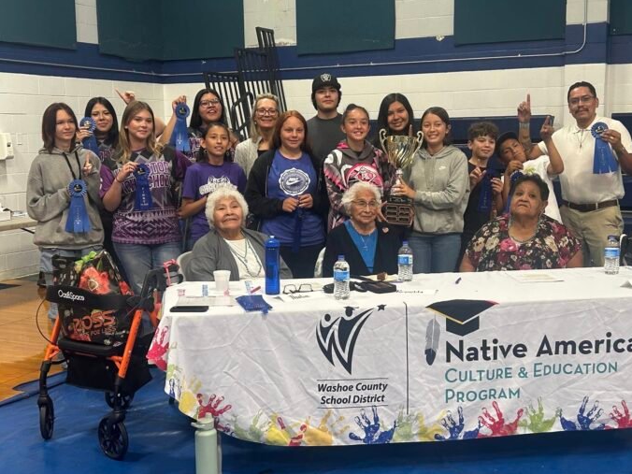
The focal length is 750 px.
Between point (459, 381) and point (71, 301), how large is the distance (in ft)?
5.27

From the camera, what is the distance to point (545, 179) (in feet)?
13.9

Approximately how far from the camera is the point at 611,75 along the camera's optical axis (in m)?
6.46

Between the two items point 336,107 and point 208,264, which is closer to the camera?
point 208,264

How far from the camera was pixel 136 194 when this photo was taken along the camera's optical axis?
3.94 metres

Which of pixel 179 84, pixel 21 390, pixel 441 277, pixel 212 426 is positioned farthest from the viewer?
pixel 179 84

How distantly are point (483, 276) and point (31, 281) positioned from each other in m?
4.72

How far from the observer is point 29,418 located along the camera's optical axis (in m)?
3.48

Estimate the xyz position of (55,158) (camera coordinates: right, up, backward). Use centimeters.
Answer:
(-142, 43, -411)

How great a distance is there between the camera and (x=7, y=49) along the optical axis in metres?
6.39

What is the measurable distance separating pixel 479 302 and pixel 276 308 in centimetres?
78

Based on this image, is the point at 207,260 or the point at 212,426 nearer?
the point at 212,426

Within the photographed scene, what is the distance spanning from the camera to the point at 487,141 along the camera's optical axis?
421 centimetres

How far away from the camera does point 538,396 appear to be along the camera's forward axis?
2.90 metres

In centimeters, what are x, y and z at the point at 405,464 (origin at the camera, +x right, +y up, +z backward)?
(35, -89, -292)

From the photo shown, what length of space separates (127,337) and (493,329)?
57.8 inches

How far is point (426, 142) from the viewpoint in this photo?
404cm

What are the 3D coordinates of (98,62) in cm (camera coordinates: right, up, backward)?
(-213, 171, -735)

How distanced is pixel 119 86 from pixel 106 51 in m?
0.39

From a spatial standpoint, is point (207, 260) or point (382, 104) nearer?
point (207, 260)

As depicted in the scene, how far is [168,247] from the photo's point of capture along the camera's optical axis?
13.3ft

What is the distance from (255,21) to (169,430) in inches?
211

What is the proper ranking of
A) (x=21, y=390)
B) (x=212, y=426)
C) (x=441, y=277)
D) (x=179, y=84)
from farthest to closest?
1. (x=179, y=84)
2. (x=21, y=390)
3. (x=441, y=277)
4. (x=212, y=426)
